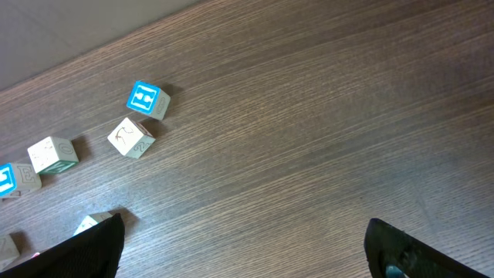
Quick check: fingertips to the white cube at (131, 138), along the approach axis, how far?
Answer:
16.3 centimetres
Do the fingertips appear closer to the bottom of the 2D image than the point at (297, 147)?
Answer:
yes
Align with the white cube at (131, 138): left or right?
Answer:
left
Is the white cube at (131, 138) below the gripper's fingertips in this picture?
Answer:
no
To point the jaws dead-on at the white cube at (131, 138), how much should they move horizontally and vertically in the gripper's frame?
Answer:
11.8 centimetres to the left, 3.7 centimetres down
